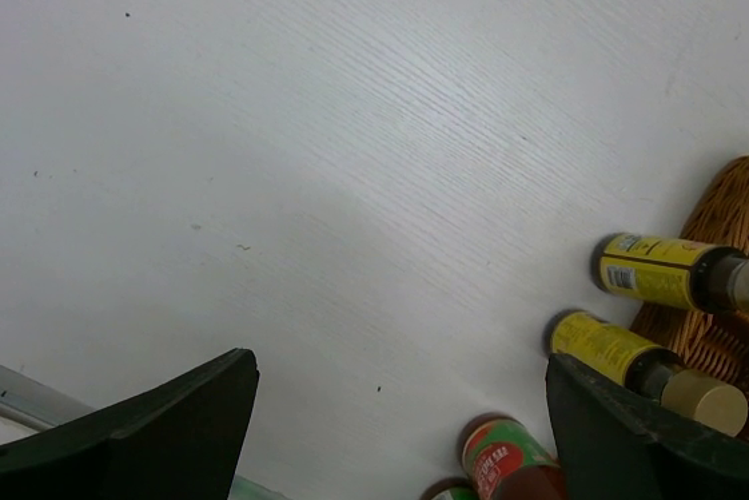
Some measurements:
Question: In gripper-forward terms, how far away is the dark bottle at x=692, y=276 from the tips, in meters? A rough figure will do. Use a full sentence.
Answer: The approach depth from the fingertips to the dark bottle at x=692, y=276 is about 0.10 meters.

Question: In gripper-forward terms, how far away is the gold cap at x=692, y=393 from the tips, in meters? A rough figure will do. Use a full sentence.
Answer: The approach depth from the fingertips to the gold cap at x=692, y=393 is about 0.04 meters.

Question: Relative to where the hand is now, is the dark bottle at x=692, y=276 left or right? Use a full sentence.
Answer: With the gripper as reference, the dark bottle at x=692, y=276 sits to the right.

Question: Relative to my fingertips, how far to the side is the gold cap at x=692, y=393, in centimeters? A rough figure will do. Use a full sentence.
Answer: In the left-right direction, the gold cap at x=692, y=393 is displaced from the claw by 13 centimeters to the right.

